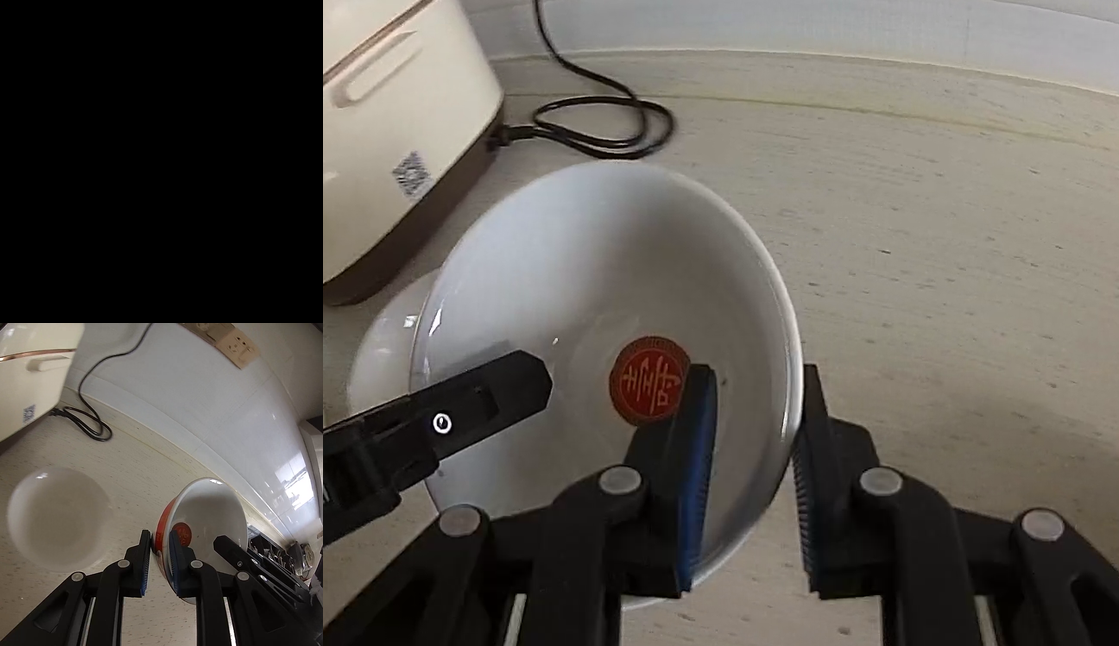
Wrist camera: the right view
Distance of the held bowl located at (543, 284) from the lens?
around 150 millimetres
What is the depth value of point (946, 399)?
around 224 millimetres
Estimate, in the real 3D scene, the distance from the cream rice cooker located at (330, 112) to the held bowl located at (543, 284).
around 243 millimetres
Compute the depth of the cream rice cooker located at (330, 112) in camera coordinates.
around 246 millimetres
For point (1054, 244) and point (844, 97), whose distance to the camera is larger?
point (844, 97)
